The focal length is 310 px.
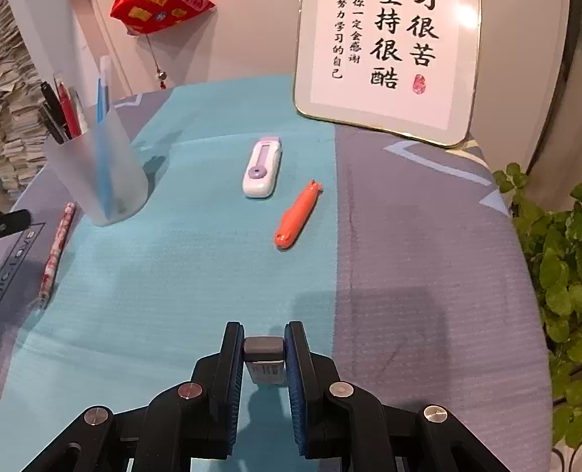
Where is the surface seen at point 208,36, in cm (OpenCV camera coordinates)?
(-17.0, -44.1, 56.0)

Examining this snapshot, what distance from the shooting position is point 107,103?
0.216 m

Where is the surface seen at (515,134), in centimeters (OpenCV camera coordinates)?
(57.0, -25.8, 60.0)

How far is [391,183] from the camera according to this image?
9.98 inches

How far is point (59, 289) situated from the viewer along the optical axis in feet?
0.692

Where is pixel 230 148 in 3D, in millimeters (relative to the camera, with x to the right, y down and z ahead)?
(-62, -91, 308)

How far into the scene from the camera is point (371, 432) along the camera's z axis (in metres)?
0.061

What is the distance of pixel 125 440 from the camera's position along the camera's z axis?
58mm

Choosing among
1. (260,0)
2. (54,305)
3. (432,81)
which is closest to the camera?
(54,305)

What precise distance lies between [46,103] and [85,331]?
7.95 inches

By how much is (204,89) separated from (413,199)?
0.358 metres

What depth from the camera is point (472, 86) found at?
9.48 inches

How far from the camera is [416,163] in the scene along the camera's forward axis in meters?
0.269

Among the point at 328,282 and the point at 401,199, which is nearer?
the point at 328,282

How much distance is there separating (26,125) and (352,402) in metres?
1.370

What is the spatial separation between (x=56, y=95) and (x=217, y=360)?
0.269 metres

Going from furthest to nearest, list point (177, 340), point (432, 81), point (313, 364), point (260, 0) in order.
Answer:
point (260, 0) > point (432, 81) > point (177, 340) > point (313, 364)

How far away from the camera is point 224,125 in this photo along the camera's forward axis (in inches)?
13.44

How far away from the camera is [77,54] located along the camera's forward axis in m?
0.527

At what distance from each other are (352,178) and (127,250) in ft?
0.657

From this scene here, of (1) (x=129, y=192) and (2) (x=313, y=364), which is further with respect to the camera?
(1) (x=129, y=192)

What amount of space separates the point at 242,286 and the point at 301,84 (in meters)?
0.238
